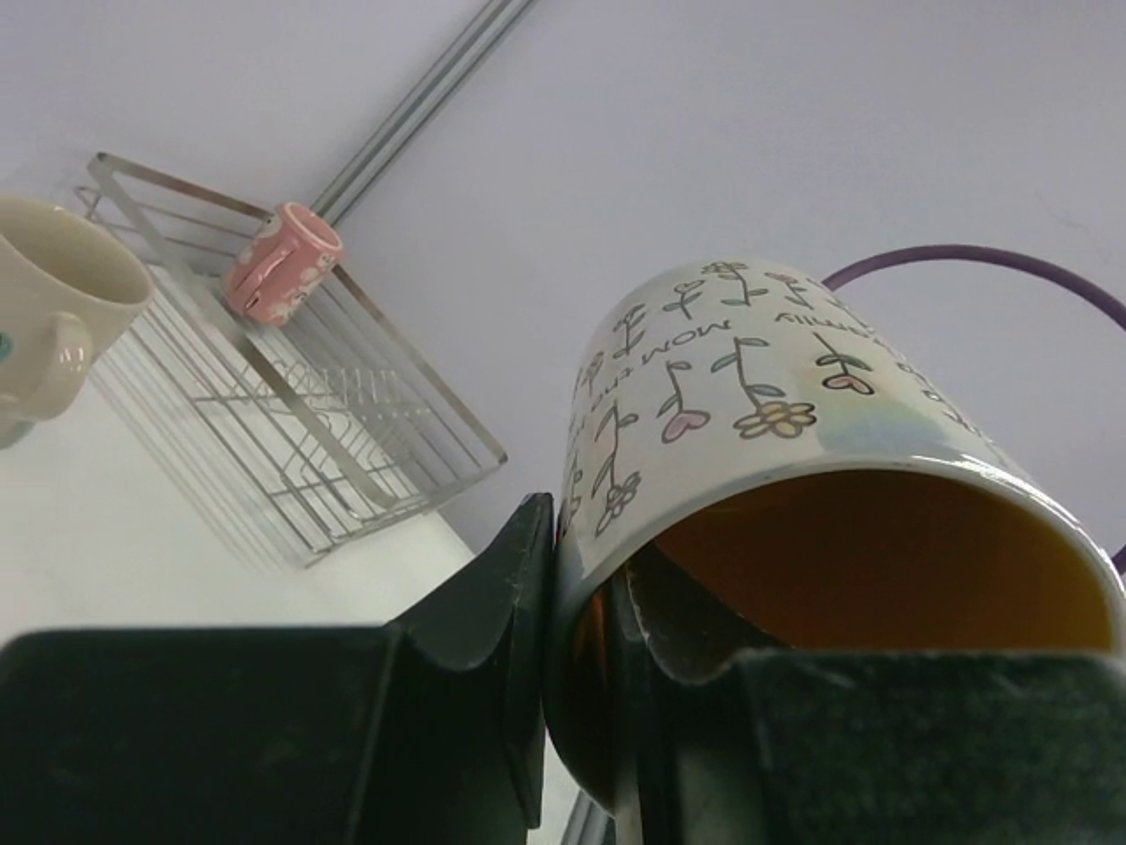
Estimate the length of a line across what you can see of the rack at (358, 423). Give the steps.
Physical size ≈ 40.5 cm
Edges: (90, 185), (388, 523)
Size in the image = sqrt((388 - 90)^2 + (523 - 185)^2) = 451 px
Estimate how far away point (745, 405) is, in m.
0.109
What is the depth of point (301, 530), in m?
0.604
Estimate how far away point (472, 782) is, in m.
0.060
